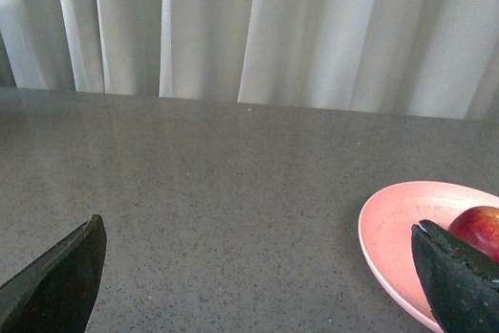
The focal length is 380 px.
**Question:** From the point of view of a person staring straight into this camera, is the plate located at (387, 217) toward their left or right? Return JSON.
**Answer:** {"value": "left"}

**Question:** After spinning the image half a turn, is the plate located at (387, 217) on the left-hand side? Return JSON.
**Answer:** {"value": "yes"}

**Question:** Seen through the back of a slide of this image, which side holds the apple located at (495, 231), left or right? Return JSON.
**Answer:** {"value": "left"}

